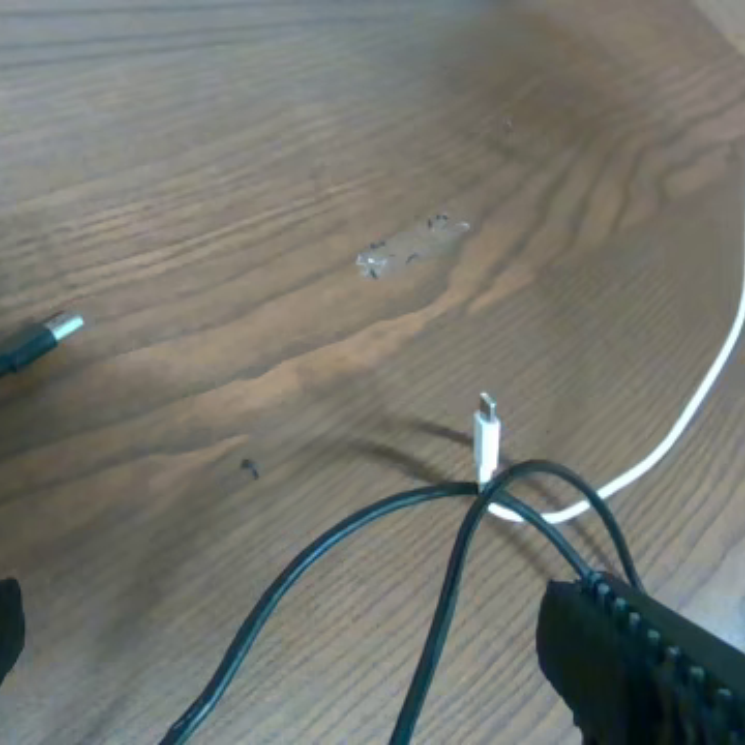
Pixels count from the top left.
(1) Estimate how much forward motion is left before the fingertips come level with the small white plug near (485, 414).
Solution: approx. 0.195 m
(2) How far to the left or right of where the gripper is pointing is the small white plug near (485, 414)?
Solution: 0.090 m to the right
